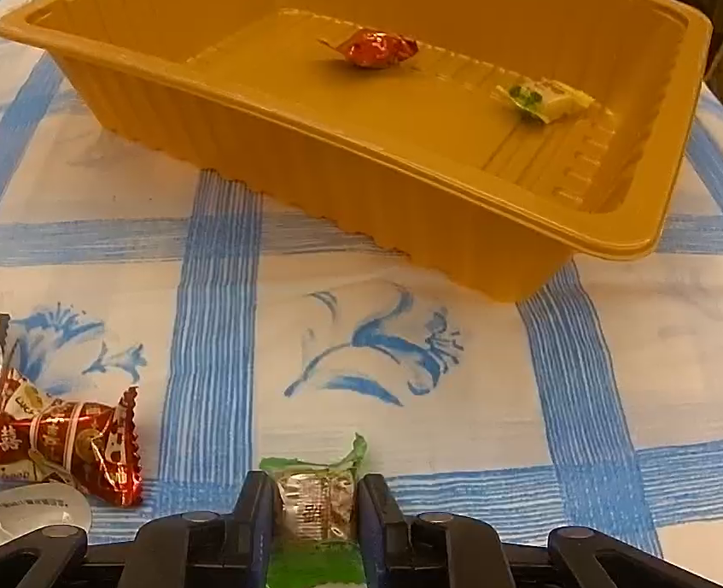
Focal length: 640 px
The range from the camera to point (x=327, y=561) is 126 mm.
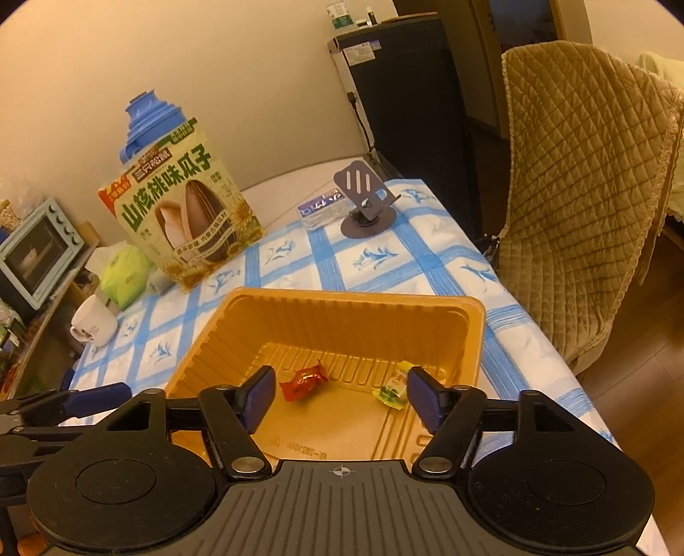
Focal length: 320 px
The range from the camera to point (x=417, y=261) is 379 mm.
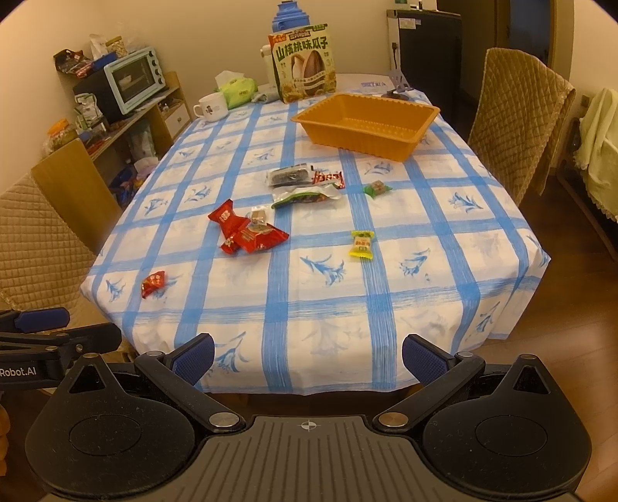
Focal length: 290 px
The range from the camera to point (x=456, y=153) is 518 mm.
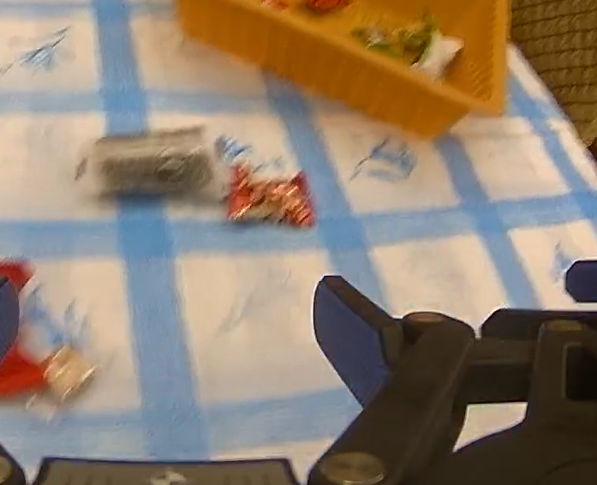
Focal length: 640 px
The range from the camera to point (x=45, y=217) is 340 mm.
